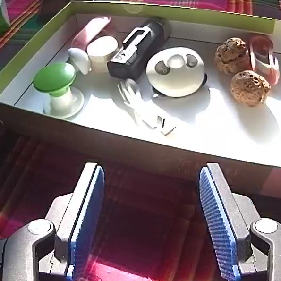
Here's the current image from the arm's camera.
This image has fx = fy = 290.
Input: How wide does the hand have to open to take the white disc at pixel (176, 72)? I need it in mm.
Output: 45 millimetres
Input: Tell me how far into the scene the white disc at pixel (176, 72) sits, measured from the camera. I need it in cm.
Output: 21.7 centimetres
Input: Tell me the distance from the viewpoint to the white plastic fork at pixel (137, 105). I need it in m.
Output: 0.219 metres
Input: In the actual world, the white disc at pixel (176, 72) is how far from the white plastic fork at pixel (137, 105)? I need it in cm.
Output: 3.8 centimetres
